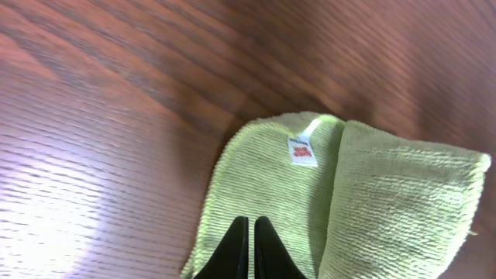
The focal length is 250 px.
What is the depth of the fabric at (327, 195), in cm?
12.8
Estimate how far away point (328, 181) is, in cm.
18.6
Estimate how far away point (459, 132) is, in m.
0.256
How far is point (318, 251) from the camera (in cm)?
18.9
